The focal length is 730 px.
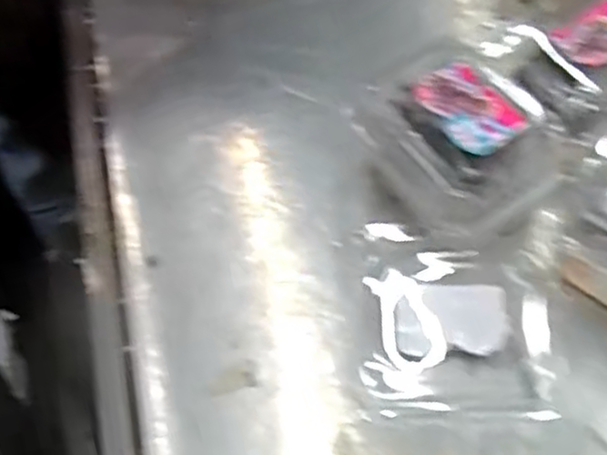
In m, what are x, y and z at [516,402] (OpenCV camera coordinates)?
(0.166, 0.137, 0.557)

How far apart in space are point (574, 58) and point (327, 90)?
0.261 m

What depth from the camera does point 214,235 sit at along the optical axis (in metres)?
0.688

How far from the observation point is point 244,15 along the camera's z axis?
0.928 metres

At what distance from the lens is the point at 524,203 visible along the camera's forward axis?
602 mm

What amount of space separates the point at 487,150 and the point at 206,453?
33.2 centimetres

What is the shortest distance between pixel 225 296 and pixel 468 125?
0.840ft

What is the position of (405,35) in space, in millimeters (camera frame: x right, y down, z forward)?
(128, -240, 910)

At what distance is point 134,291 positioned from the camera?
656 millimetres

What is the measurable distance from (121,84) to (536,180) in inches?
19.19

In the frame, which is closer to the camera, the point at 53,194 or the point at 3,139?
the point at 3,139

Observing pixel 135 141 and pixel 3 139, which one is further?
pixel 3 139

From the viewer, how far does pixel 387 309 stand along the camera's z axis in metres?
0.617

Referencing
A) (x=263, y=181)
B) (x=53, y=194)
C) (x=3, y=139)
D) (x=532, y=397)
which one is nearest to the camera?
(x=532, y=397)

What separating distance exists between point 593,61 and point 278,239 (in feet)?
1.088

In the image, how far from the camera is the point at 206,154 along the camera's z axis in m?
0.764

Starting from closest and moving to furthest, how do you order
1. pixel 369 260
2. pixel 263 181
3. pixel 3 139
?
pixel 369 260 → pixel 263 181 → pixel 3 139

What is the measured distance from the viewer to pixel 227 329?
62.4cm

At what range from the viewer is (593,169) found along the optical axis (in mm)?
619

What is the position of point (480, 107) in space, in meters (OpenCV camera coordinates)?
(0.152, -0.102, 0.617)

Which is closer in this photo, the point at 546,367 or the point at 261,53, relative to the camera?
the point at 546,367

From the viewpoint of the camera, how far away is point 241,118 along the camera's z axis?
799 mm

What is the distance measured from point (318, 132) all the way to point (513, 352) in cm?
31.1
